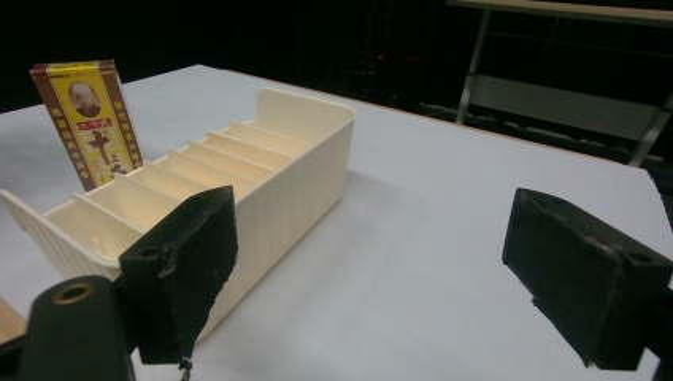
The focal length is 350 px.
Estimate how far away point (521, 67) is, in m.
1.826
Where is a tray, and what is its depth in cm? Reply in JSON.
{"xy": [303, 159], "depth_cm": 24.1}
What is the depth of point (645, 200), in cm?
37.9
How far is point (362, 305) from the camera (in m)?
0.250
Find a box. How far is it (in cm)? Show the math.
Position in the image: (86, 119)
Endpoints: (58, 130), (122, 99)
Span in the image = sqrt((122 - 58)^2 + (130 - 99)^2) = 71 px
True span ≈ 5.9 cm
Depth = focal length * true span / span in the image = 350 * 5.9 / 71 = 29.1 cm
